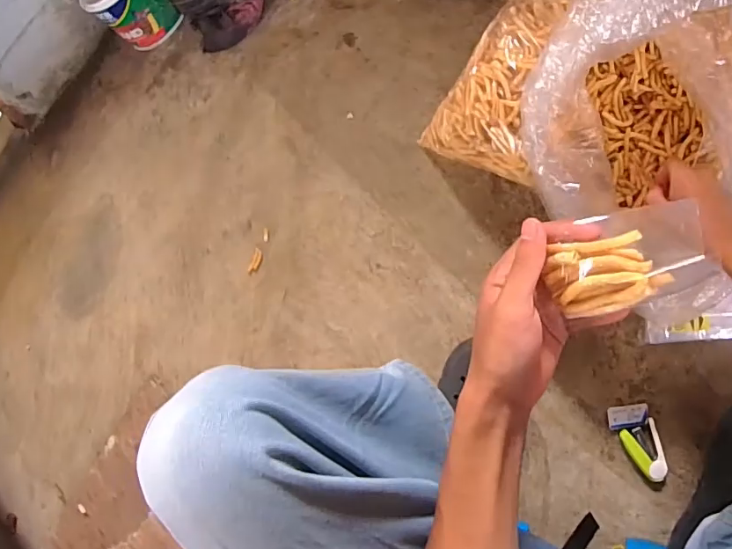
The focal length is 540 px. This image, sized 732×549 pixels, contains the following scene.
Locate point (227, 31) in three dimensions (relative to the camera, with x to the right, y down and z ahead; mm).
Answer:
(-289, -442, 938)

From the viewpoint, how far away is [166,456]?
28.9 centimetres

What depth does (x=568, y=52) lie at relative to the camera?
1.464 ft

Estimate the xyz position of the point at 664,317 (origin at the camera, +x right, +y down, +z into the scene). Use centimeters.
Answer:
(31.9, 5.4, 52.1)

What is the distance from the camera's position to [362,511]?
332 millimetres

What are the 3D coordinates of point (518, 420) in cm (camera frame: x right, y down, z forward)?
(9.9, 10.2, 34.9)

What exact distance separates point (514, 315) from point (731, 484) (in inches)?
18.33

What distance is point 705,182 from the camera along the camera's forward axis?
460 mm

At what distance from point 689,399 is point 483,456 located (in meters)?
0.443

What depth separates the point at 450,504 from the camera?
349 mm

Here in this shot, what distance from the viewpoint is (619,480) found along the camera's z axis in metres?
0.643

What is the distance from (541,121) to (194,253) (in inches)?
25.40

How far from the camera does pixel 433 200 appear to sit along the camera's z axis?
77.1 centimetres

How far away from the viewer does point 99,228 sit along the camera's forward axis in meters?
0.993

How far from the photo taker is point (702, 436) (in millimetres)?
605

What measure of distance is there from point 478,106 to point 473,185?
15.9 cm
